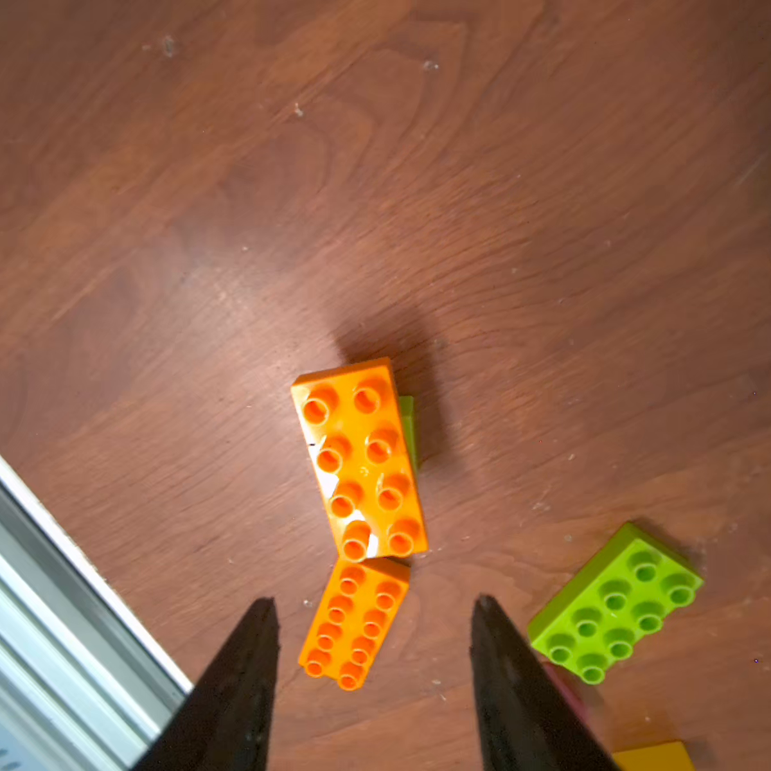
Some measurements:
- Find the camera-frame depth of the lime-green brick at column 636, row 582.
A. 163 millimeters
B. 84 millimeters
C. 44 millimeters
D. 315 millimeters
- A
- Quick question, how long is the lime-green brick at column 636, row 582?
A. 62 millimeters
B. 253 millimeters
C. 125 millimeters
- A
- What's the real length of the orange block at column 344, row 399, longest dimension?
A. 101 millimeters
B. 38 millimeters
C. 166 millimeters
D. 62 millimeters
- D
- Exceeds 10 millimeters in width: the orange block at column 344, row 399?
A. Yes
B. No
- A
